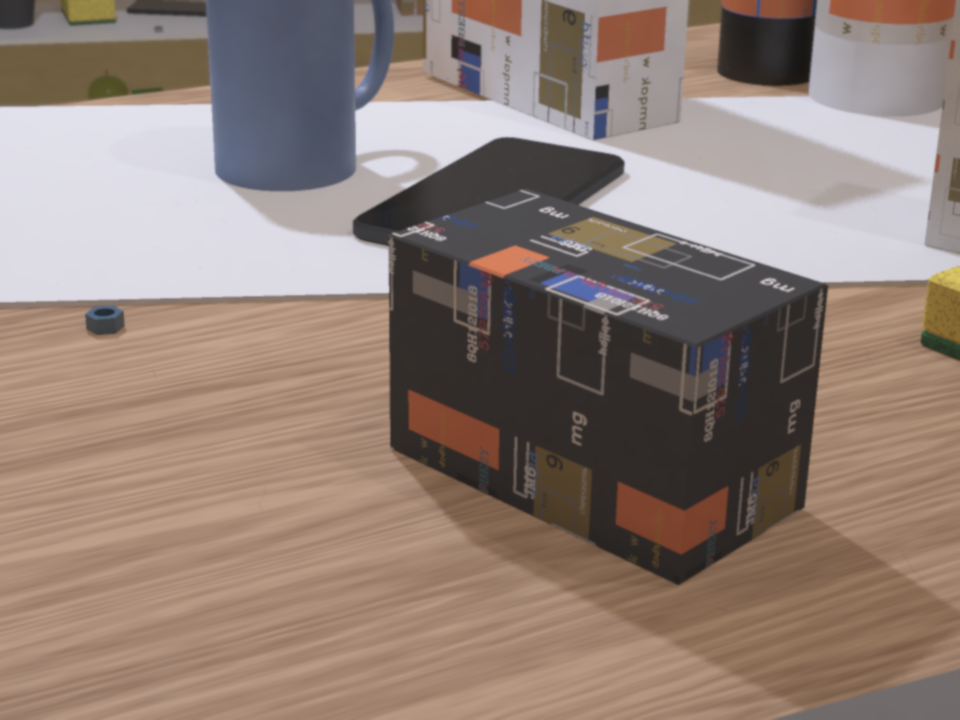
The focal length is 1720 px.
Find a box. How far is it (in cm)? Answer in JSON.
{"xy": [605, 376], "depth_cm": 50.3}
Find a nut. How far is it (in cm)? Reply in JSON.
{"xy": [104, 320], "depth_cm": 66.5}
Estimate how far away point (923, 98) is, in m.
0.947
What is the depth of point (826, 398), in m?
0.626
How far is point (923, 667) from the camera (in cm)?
47.2
